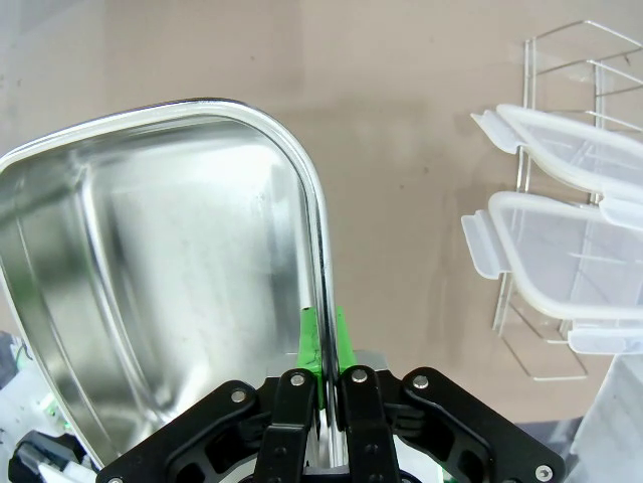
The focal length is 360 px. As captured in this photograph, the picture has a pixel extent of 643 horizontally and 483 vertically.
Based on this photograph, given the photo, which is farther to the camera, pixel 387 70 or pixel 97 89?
pixel 97 89

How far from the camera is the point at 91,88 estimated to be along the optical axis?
0.333m

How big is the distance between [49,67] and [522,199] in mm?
555

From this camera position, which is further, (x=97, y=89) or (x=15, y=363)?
(x=15, y=363)

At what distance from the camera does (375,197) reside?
1.102 ft

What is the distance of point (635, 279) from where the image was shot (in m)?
0.316

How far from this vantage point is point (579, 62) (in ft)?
0.882

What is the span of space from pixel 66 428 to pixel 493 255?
930mm

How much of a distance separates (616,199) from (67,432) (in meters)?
1.030

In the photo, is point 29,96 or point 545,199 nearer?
point 545,199

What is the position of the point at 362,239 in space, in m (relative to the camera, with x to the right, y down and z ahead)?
(0.039, -0.009, 0.349)

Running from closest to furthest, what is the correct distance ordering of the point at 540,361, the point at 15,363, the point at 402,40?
the point at 402,40 → the point at 540,361 → the point at 15,363

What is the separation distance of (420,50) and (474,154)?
108mm

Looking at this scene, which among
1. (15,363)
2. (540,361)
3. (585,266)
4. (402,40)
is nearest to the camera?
(402,40)

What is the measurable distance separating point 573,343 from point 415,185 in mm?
199

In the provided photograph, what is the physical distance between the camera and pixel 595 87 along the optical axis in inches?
10.72

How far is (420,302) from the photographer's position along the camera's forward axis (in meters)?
0.360

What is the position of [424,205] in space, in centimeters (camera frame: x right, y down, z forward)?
(9.7, -4.1, 33.3)

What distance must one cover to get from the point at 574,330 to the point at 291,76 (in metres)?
0.306

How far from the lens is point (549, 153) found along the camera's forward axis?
7.02 inches

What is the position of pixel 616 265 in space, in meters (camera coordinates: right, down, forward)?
(0.332, 0.017, 0.316)

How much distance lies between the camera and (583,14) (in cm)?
25.1

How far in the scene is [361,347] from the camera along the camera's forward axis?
1.252 ft
